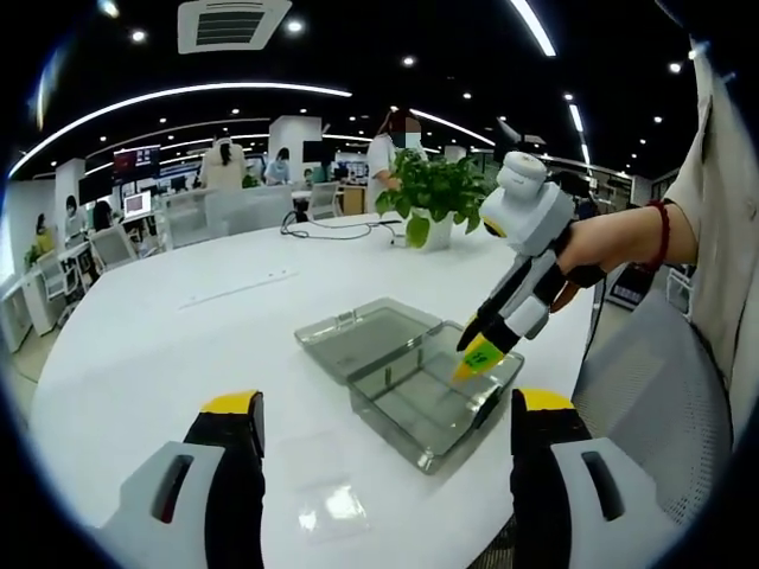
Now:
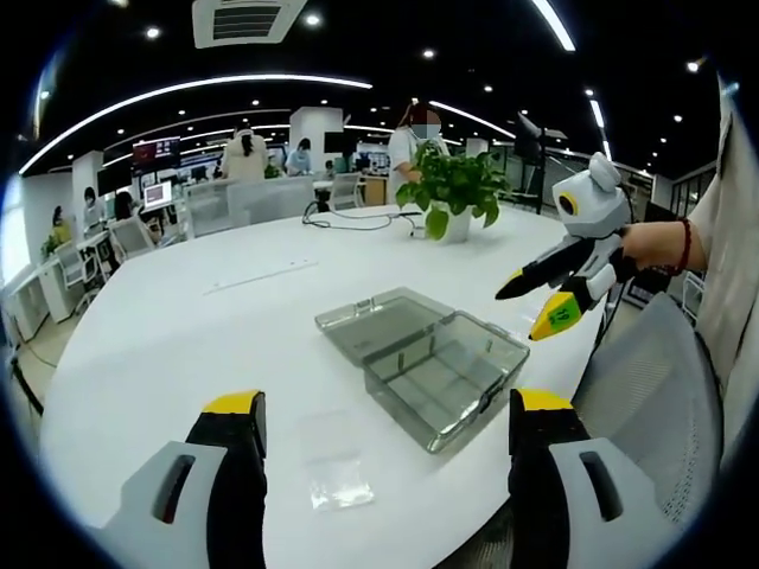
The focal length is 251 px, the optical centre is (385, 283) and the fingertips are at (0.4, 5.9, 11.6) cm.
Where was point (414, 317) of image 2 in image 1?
[399, 328]
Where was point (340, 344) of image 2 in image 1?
[322, 360]
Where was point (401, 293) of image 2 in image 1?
[384, 304]
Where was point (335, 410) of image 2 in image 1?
[320, 432]
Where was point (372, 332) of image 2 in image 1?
[356, 346]
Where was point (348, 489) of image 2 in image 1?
[342, 516]
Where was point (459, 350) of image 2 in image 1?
[449, 362]
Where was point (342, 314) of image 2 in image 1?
[323, 328]
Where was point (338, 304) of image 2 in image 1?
[319, 317]
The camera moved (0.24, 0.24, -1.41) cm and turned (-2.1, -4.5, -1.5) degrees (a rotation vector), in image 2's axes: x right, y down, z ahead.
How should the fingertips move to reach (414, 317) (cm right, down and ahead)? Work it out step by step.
Match in image 1: (399, 328)
Lens distortion: small
Corrected for the turn = (399, 328) rotated by (2.1, 4.5, 1.5) degrees = (418, 319)
Disparity in x = 418 - 414 = 4 px, too small to triangulate
Depth ≈ 28.4 cm
Right of the camera = (x - centre x) * depth / focal length = (414 - 385) * 28.4 / 251 = 3.3 cm
Down from the camera = (y - centre y) * depth / focal length = (317 - 283) * 28.4 / 251 = 3.8 cm
From the fingertips = (right, down, depth) - fingertips = (3.3, 3.8, 28.4) - (0.4, 5.9, 11.6) = (2.9, -2.1, 16.8) cm
Would closing now pinch that exact spot? no
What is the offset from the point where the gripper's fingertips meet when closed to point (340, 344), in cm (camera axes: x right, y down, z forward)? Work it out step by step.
Match in image 1: (322, 360)
Lens distortion: small
Corrected for the turn = (322, 360) rotated by (2.1, 4.5, 1.5) degrees = (341, 347)
Disparity in y = 347 - 344 = 3 px, too small to triangulate
Depth ≈ 26.4 cm
Right of the camera ≈ -4.9 cm
Down from the camera ≈ 6.6 cm
From the fingertips = (right, down, depth) - fingertips = (-4.9, 6.6, 26.4) - (0.4, 5.9, 11.6) = (-5.3, 0.7, 14.8) cm
Would closing now pinch that exact spot? no
